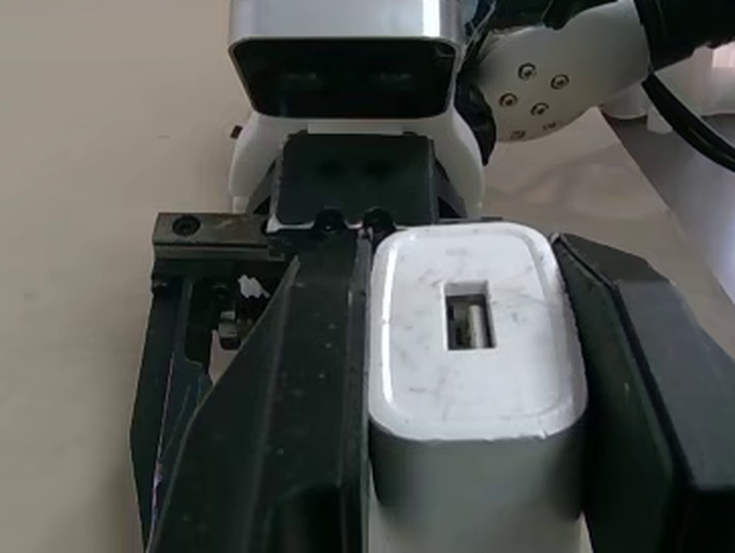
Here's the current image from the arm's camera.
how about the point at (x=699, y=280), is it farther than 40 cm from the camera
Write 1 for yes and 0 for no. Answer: 0
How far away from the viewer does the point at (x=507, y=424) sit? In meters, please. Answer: Approx. 0.075 m.
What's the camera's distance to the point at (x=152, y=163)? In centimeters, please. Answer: Approx. 30.6 cm.
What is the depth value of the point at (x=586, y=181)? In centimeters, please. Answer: Approx. 30.1 cm.
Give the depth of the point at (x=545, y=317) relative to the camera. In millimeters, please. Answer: Approx. 85 mm.
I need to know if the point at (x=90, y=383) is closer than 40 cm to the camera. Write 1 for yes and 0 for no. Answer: 1
